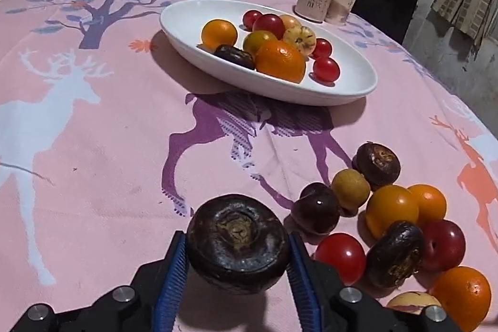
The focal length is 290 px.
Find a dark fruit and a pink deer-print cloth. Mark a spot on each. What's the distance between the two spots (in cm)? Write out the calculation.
Dark fruit: at (239, 248), depth ≈ 10.5 cm
Pink deer-print cloth: at (88, 143), depth ≈ 17.7 cm
Difference across the image ≈ 11.0 cm
Depth difference = 17.7 − 10.5 = 7.2 cm
Distance = √(difference across the image² + depth difference²) = √(11.0² + 7.2²) = 13.1 cm
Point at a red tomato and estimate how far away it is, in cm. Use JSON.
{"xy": [339, 250], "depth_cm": 13.9}
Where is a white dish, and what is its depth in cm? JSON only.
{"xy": [183, 20], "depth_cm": 31.2}
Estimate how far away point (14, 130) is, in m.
0.16
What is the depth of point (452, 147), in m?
0.29
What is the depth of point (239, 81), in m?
0.23
